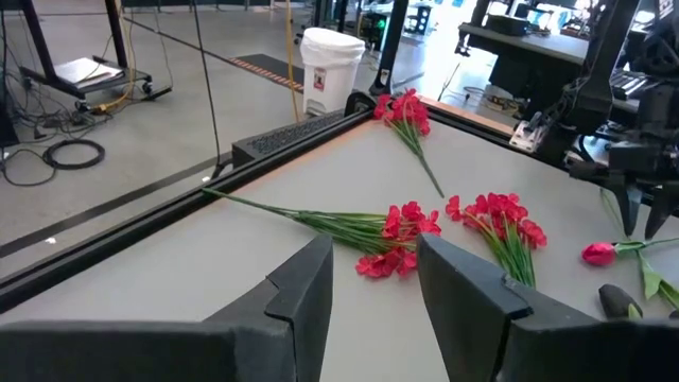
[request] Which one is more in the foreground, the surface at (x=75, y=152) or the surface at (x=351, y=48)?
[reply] the surface at (x=75, y=152)
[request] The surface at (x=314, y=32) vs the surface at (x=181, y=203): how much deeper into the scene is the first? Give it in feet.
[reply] approx. 6.9 feet
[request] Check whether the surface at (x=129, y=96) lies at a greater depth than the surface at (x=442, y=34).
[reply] no
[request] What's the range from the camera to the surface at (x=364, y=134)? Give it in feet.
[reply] approx. 2.3 feet
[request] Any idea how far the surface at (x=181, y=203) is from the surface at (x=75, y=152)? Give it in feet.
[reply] approx. 6.6 feet
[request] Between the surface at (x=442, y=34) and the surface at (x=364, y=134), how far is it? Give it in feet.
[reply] approx. 17.0 feet
